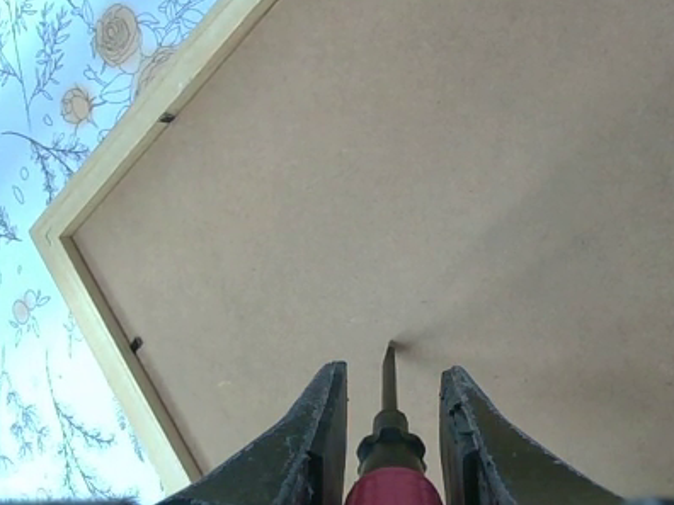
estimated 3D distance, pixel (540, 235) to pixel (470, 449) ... 128 millimetres.
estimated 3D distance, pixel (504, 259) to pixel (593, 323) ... 35 millimetres.
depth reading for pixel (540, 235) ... 210 millimetres.
